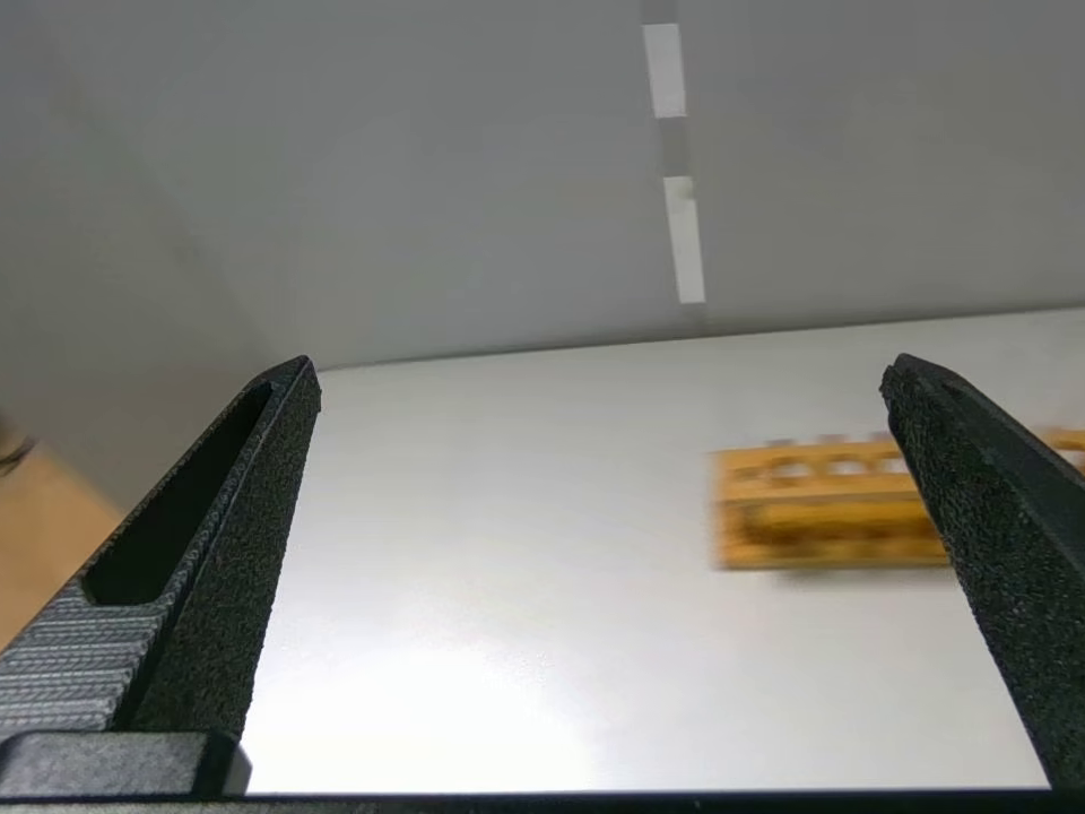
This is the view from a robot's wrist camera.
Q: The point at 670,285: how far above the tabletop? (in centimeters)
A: around 6.2 centimetres
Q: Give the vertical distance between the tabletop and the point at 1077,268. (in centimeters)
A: around 4.6 centimetres
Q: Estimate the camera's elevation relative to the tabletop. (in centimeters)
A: around 45.5 centimetres
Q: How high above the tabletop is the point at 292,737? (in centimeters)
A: around 0.0 centimetres
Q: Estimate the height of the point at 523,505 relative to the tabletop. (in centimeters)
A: around 0.0 centimetres
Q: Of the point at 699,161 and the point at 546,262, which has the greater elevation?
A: the point at 699,161
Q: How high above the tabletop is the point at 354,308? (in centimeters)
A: around 7.6 centimetres
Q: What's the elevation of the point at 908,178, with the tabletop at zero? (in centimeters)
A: around 13.7 centimetres
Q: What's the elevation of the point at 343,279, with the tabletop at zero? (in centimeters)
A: around 10.9 centimetres
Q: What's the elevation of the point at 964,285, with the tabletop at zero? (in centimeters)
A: around 3.7 centimetres
